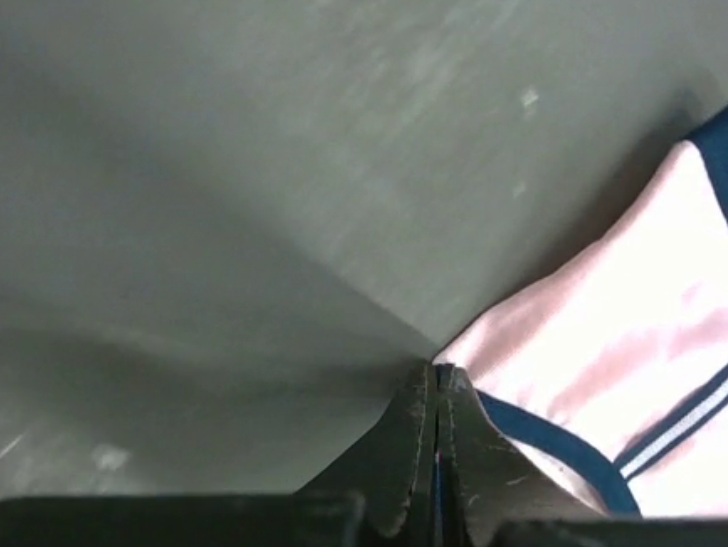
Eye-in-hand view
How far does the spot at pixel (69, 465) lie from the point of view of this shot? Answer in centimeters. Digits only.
12.8
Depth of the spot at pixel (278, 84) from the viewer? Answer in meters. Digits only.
0.124
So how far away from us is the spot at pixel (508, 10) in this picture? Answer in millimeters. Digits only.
135
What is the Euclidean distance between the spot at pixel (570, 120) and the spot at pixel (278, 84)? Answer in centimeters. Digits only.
6.6
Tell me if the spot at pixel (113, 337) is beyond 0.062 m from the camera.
Yep.
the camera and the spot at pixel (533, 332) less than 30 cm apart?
Yep.
